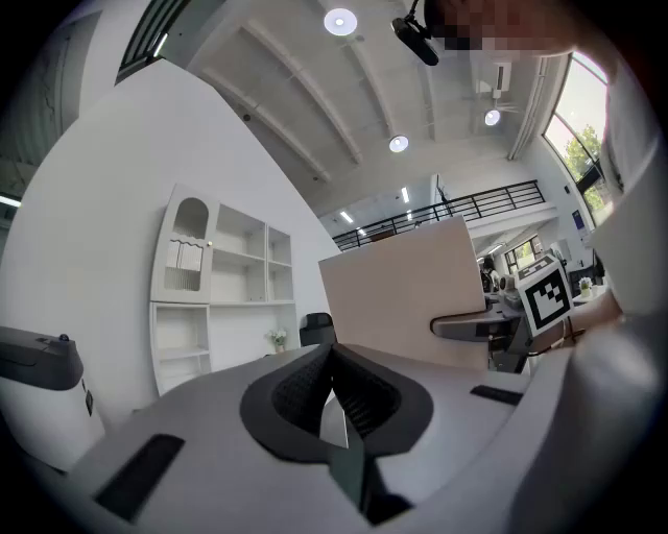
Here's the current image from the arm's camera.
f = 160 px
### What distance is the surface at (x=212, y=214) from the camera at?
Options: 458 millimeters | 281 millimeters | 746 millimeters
746 millimeters

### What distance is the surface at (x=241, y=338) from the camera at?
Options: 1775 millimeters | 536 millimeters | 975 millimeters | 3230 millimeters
975 millimeters

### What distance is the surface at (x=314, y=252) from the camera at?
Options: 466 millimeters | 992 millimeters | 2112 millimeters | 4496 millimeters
2112 millimeters

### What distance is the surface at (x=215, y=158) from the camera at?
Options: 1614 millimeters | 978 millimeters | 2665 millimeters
978 millimeters

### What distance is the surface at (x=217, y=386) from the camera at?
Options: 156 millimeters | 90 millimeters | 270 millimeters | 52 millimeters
52 millimeters

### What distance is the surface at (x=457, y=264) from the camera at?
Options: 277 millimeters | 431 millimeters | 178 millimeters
178 millimeters

